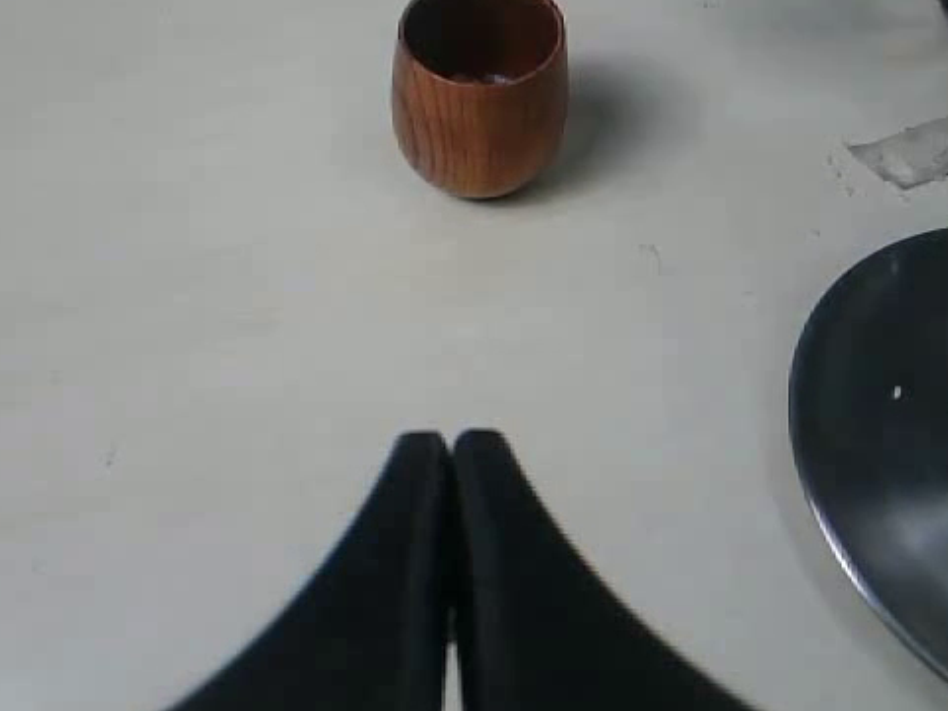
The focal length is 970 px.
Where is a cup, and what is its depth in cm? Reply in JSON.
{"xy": [477, 60], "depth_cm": 42.8}
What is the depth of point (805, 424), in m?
0.354
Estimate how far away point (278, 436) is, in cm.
36.6
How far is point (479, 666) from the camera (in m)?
0.070
